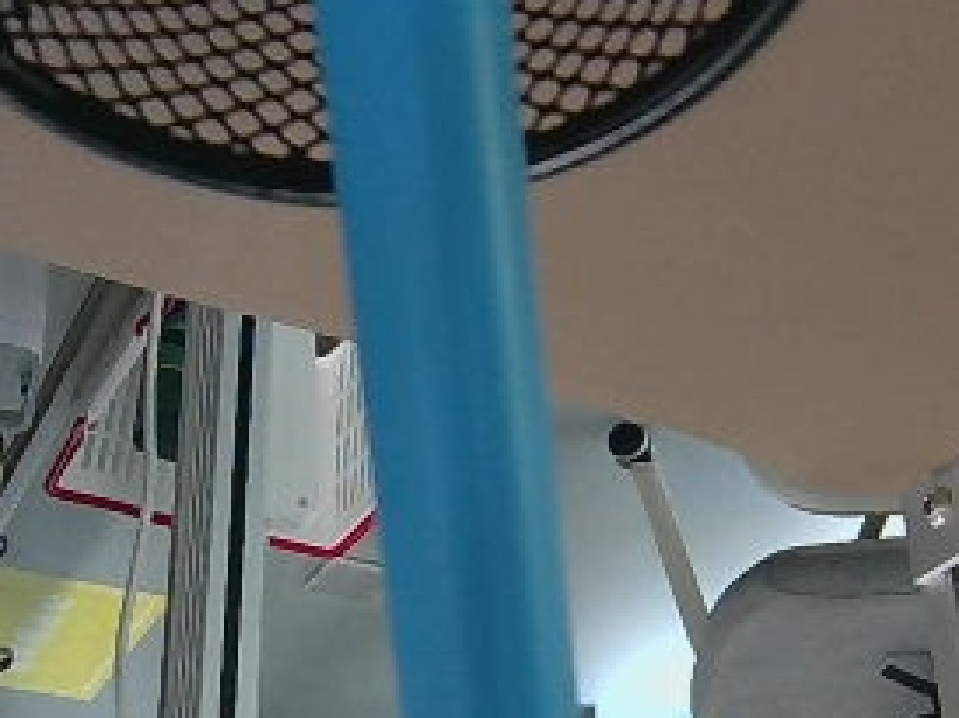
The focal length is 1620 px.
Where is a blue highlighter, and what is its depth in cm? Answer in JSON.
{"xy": [463, 649], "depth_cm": 11.2}
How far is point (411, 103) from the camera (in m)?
0.10
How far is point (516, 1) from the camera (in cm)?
18.3
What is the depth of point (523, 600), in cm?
11.1
